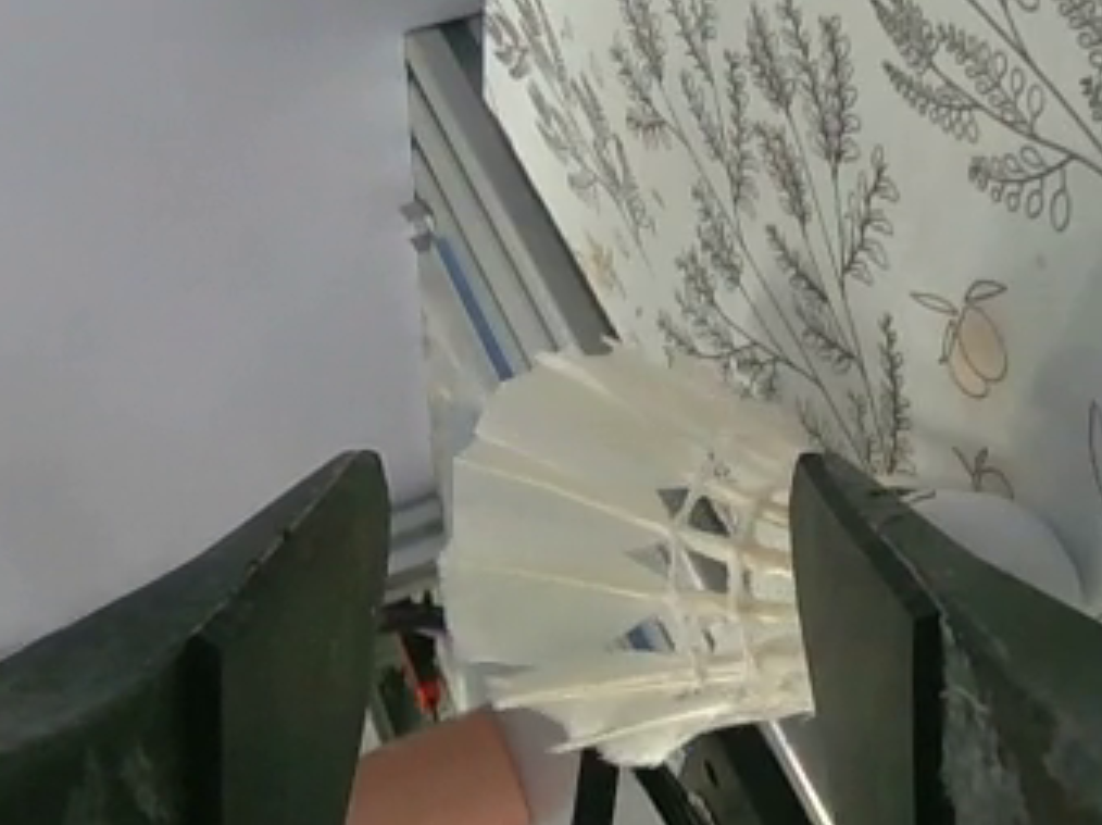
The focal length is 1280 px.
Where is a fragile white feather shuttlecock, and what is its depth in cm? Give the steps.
Position in the image: (617, 565)
Endpoints: (625, 347), (625, 761)
Apparent size = 761 − 347 = 414 px
Physical size ≈ 5.9 cm
Depth = focal length × physical size / apparent size = 1280 × 5.9 / 414 = 18.2 cm
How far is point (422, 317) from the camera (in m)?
0.492
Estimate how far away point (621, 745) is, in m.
0.178
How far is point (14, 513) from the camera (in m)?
0.481
